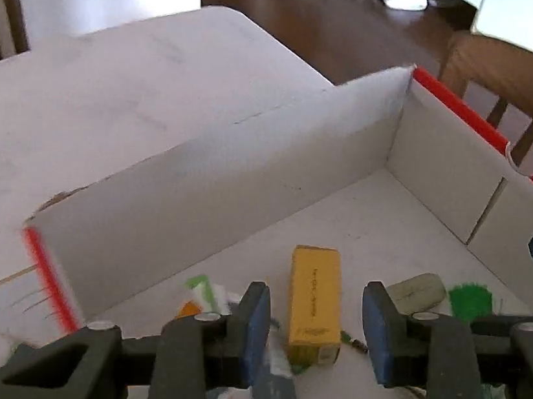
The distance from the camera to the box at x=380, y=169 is 420 mm.
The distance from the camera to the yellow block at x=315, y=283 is 302 mm.
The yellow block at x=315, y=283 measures 31 mm across.
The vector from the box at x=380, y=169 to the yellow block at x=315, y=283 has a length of 150 mm.
